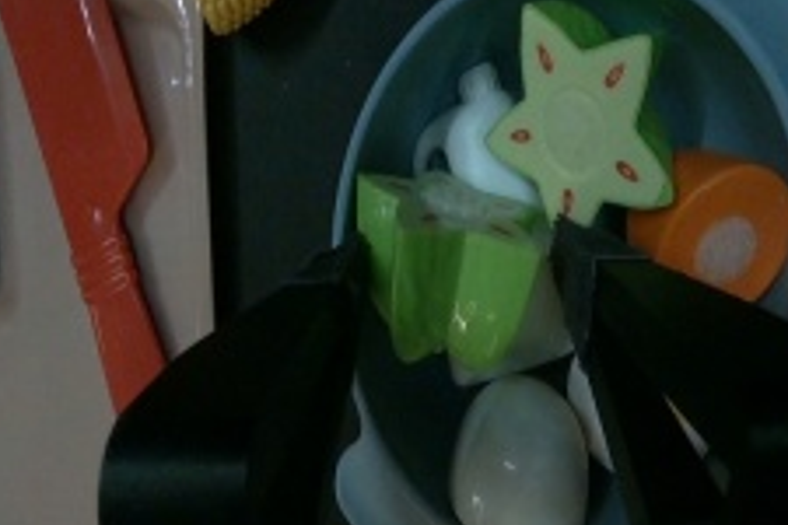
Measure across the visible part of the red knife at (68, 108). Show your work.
Real size ≈ 3.7 cm
Edges: (32, 120), (129, 91)
Size in the image = √((129 - 32)² + (120 - 91)²) = 101 px
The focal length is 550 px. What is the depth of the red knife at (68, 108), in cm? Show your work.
Depth = focal length · real size / size in the image = 550 · 3.7 / 101 = 20.1 cm
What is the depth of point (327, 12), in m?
0.19
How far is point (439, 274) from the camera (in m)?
0.13
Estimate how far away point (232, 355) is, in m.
0.09
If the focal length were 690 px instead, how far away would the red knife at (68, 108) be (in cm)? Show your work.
Depth = focal length · real size / size in the image = 690 · 3.7 / 101 = 25.3 cm
